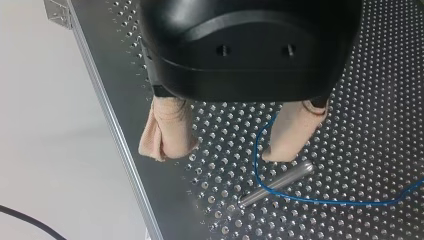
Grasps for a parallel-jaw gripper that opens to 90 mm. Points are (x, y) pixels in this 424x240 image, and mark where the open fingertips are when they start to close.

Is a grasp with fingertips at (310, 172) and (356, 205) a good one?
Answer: No

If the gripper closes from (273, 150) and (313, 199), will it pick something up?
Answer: Yes

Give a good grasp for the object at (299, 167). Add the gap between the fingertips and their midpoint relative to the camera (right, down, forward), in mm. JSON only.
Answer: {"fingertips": [[281, 153], [302, 199]], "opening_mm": 46, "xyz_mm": [71, 44, 285]}

